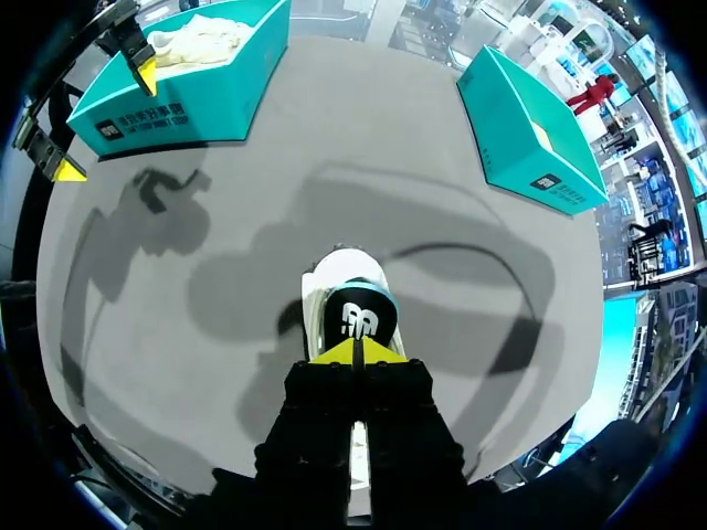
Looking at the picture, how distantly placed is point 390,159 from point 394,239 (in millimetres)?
124

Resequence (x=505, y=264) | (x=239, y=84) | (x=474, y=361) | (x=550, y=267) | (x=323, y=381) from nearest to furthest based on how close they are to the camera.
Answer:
1. (x=323, y=381)
2. (x=239, y=84)
3. (x=474, y=361)
4. (x=505, y=264)
5. (x=550, y=267)

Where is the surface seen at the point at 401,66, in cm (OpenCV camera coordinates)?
(9.5, -41.7, 39.0)

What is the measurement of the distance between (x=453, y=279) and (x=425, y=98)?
1.159ft

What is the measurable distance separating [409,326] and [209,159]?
366mm

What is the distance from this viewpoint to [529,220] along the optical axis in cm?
38.2

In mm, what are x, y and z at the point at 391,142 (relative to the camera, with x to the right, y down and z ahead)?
(52, -176, 337)

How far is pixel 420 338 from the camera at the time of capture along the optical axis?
29.1 centimetres

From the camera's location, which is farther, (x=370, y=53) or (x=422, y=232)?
(x=370, y=53)

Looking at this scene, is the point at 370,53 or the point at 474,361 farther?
the point at 370,53

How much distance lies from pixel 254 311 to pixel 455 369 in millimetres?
286

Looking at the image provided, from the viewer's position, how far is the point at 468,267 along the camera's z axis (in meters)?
0.326

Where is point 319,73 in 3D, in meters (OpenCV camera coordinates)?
(-0.073, -0.340, 0.339)

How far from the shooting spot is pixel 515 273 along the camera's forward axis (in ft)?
1.140

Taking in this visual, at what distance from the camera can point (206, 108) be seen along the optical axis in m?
0.205

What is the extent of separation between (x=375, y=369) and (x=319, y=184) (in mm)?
266

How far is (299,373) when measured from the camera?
7.4 centimetres

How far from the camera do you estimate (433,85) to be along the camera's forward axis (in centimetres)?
39.7

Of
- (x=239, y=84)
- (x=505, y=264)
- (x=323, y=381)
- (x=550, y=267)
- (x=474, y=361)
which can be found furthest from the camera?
(x=550, y=267)

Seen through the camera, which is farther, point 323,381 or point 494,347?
point 494,347

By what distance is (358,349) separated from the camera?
0.095 metres

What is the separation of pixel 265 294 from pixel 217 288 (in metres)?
0.064

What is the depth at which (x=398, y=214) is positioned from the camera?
0.315 metres
